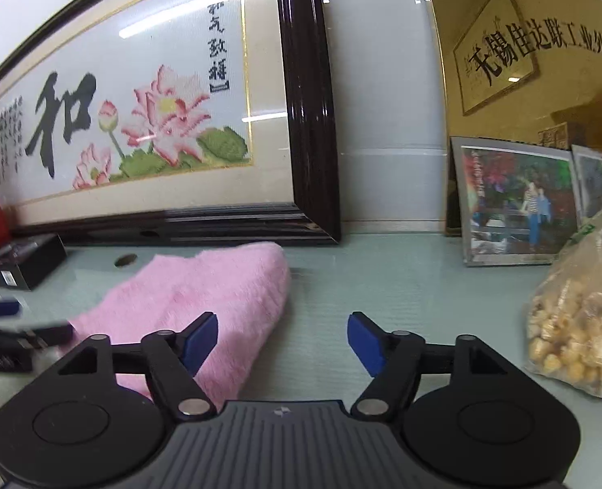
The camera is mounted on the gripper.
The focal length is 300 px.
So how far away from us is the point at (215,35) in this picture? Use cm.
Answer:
Roughly 30 centimetres.
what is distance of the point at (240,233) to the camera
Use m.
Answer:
0.36 metres from the camera.
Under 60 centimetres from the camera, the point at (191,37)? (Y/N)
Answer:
Y
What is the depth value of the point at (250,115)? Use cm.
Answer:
That's 32 centimetres.
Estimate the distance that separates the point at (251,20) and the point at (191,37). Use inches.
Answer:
~3 inches
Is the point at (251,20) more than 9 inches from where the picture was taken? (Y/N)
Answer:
Y
